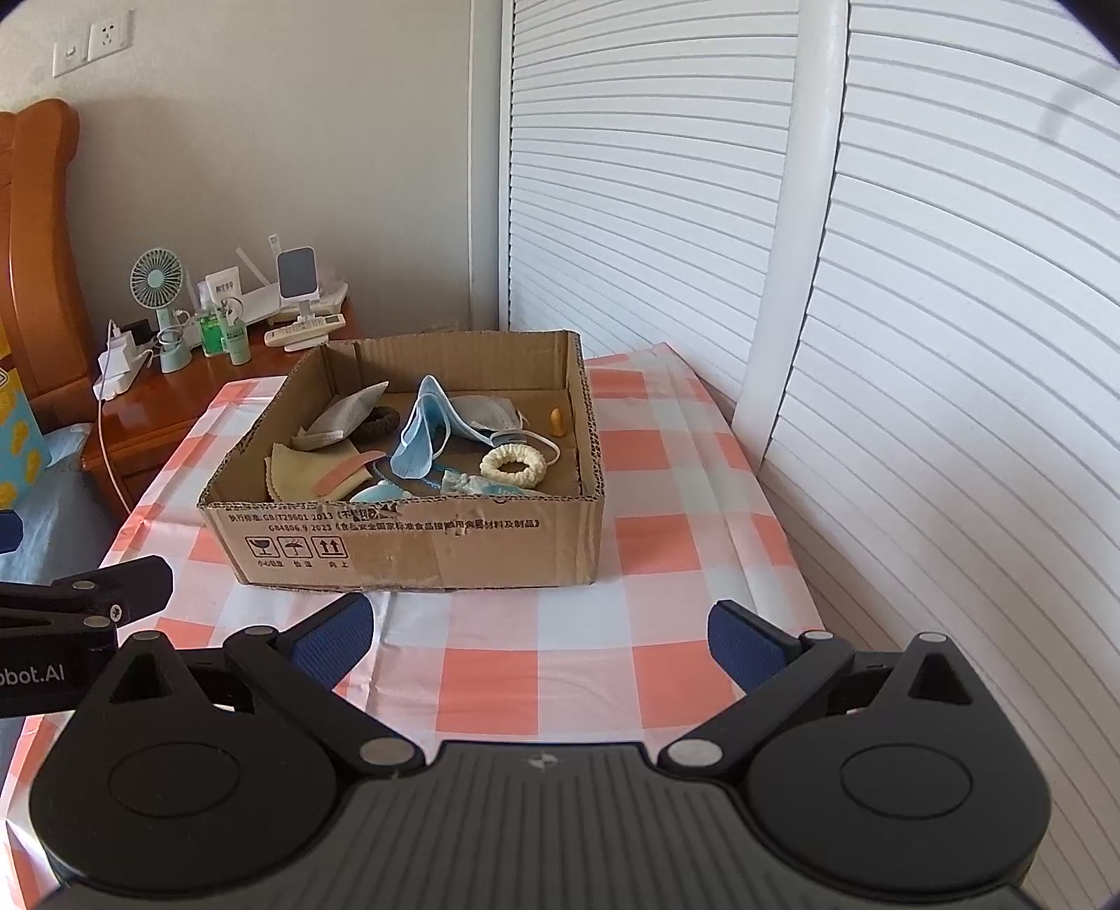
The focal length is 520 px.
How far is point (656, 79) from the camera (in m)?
0.460
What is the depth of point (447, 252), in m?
1.005
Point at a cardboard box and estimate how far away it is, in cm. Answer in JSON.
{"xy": [429, 542], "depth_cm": 29.0}
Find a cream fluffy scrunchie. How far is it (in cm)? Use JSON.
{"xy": [530, 475], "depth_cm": 36.4}
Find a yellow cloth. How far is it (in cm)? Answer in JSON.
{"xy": [293, 472], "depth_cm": 37.3}
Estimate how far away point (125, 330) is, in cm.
67.6
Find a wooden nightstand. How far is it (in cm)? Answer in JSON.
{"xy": [145, 421], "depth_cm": 57.6}
